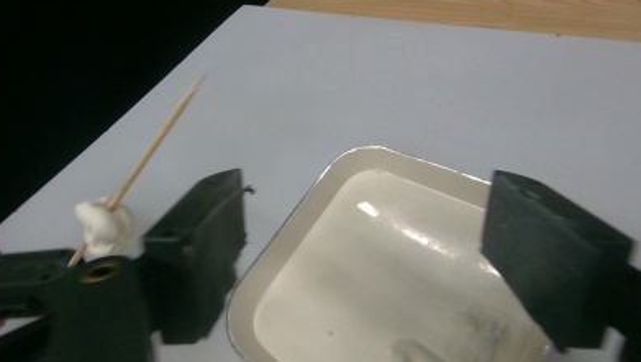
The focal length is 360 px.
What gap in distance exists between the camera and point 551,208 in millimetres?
76

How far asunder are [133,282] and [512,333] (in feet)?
0.550

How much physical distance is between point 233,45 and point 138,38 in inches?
12.75

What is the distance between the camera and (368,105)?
29.1 cm

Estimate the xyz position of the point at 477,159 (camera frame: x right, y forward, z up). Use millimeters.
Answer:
(101, 226, 14)

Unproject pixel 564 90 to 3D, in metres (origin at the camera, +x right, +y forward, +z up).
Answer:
(0.162, 0.230, 0.060)

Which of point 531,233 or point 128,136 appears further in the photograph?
point 128,136

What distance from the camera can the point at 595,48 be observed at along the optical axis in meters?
0.240

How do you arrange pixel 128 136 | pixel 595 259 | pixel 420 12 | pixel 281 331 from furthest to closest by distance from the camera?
pixel 128 136 > pixel 420 12 > pixel 281 331 > pixel 595 259

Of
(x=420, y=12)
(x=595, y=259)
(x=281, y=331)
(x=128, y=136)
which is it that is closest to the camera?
(x=595, y=259)

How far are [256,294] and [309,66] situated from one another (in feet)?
0.752

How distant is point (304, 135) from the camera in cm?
29.9

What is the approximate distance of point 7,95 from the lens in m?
0.565

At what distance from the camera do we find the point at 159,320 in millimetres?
70

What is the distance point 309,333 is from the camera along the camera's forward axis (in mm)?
201

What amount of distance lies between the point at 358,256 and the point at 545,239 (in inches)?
5.75

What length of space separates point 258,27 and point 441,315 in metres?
0.398

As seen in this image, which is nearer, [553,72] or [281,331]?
[281,331]

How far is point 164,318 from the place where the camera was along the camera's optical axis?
69mm

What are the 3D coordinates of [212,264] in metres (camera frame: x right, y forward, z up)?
(-0.023, 0.076, -0.018)

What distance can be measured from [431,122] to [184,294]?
0.743ft

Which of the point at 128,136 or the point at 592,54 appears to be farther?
the point at 128,136

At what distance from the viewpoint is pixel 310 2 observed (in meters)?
0.468
